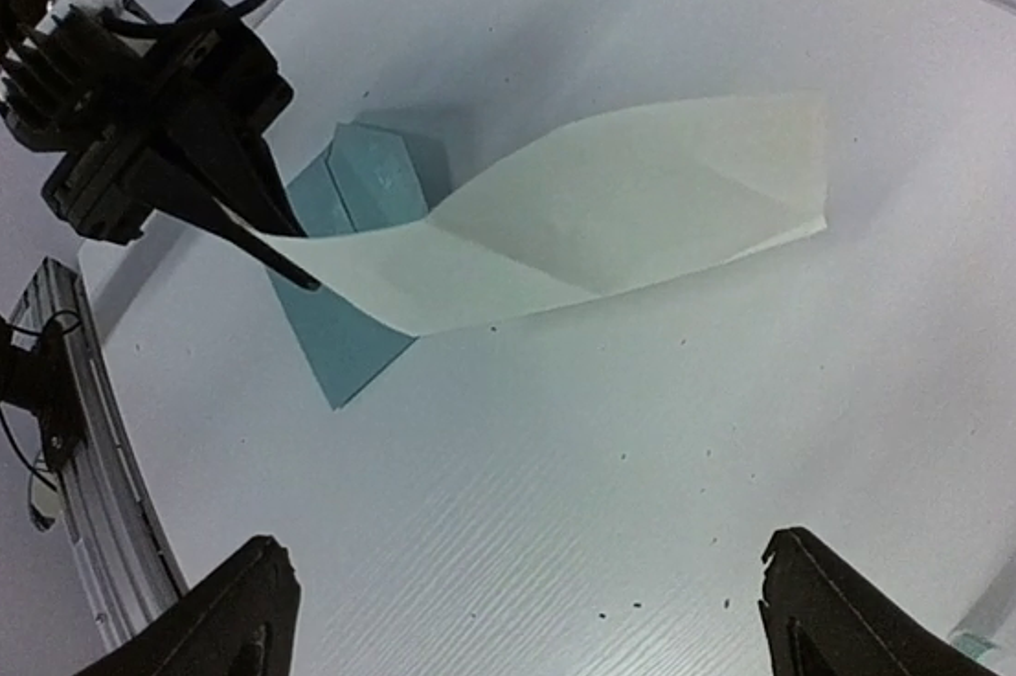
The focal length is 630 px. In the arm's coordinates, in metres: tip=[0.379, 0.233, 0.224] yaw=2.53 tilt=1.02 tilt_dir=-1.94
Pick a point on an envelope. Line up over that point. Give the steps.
Envelope: pixel (359, 190)
Where the gripper would land: (701, 570)
Offset right in the image ≈ -0.231 m
Offset up in the image ≈ 0.286 m
Image right, in the arm's axes = (cos(yaw), sin(yaw)) = (cos(2.53), sin(2.53)) = (-0.819, 0.574)
Image up, in the arm's axes = (-sin(yaw), cos(yaw)) = (-0.574, -0.819)
Move = offset right · image right + offset up · image up = -0.231 · (-0.819, 0.574) + 0.286 · (-0.574, -0.819) = (0.025, -0.367) m
New position = tip + move = (0.379, 0.233) + (0.025, -0.367) = (0.404, -0.134) m
Length of the move = √(0.025² + (-0.367)²) = 0.368 m
Already lined up (within 0.02 m)? 0.368 ≥ 0.02, so no
